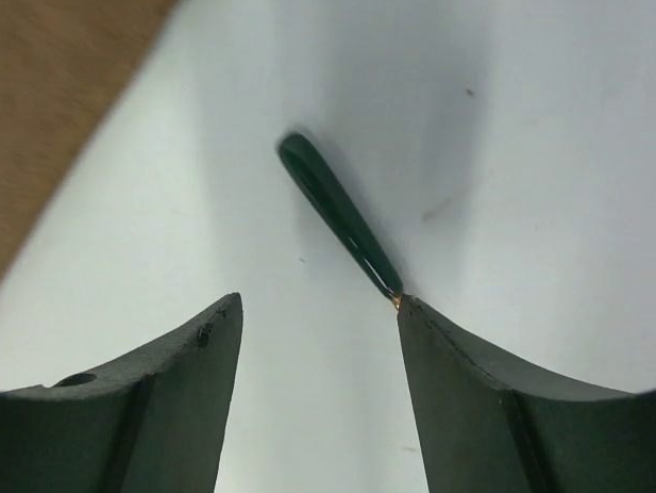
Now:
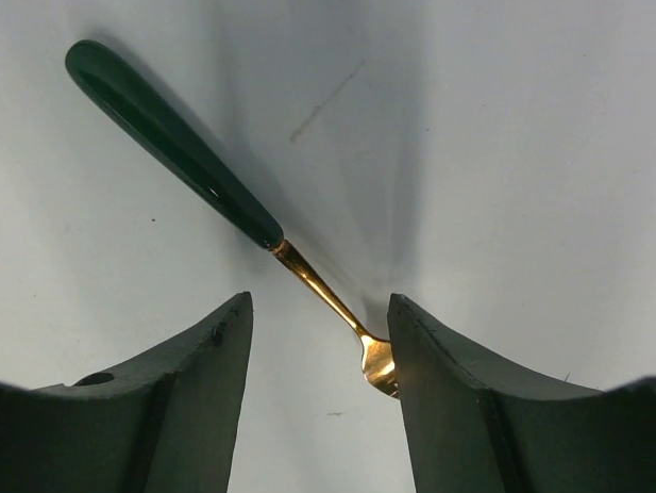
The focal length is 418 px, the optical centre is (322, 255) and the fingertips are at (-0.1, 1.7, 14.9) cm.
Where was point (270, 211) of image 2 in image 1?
[395, 267]
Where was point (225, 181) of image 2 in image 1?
[365, 238]
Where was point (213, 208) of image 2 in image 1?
[352, 257]
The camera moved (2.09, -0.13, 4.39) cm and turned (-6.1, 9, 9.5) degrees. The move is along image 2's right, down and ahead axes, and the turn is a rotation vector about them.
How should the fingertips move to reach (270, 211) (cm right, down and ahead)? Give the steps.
In image 1: (395, 267)
Lens distortion: small
Without the rotation = (395, 267) rotated by (6.1, -9, -9.5) degrees = (326, 216)
Parallax in x = 326 - 270 = 56 px
Pixels from centre = 326 - 322 = 4 px
Depth = (focal length * move right - pixels from centre * move ahead) / parallax = (418 * 2.09 - 4 * 4.39) / 56 = (873.62 - 17.56) / 56 = 856.06 / 56 = 15.3 cm
Right of the camera = (x - centre x) * depth / focal length = (270 - 322) * 15.3 / 418 = -1.9 cm
Down from the camera = (y - centre y) * depth / focal length = (211 - 255) * 15.3 / 418 = -1.6 cm
Offset = (right, down, depth) - fingertips = (-1.9, -1.6, 15.3) - (-0.1, 1.7, 14.9) = (-1.8, -3.3, 0.4) cm
Between the fingers? no
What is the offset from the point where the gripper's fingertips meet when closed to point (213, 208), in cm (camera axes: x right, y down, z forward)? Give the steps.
In image 1: (352, 257)
Lens distortion: small
Without the rotation = (352, 257) rotated by (6.1, -9, -9.5) degrees = (283, 213)
Parallax in x = 283 - 213 = 70 px
Pixels from centre = 283 - 322 = -39 px
Depth = (focal length * move right - pixels from centre * move ahead) / parallax = (418 * 2.09 - (-39) * 4.39) / 70 = (873.62 - (-171.21)) / 70 = 1044.83 / 70 = 14.9 cm
Right of the camera = (x - centre x) * depth / focal length = (213 - 322) * 14.9 / 418 = -3.9 cm
Down from the camera = (y - centre y) * depth / focal length = (208 - 255) * 14.9 / 418 = -1.7 cm
Offset = (right, down, depth) - fingertips = (-3.9, -1.7, 14.9) - (-0.1, 1.7, 14.9) = (-3.8, -3.4, 0.0) cm
Between the fingers? no
